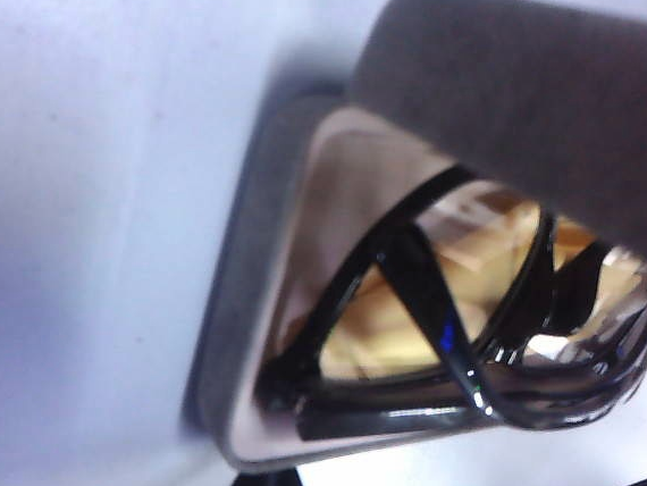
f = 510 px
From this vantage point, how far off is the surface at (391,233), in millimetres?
Looks like 85 millimetres.

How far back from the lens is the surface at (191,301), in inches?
I'd say 3.6 inches.

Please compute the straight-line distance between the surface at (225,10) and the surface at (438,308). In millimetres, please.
roughly 58 millimetres

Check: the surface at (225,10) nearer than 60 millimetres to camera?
Nope

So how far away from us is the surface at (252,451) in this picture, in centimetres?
8.8 centimetres.

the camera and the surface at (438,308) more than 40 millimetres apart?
Yep

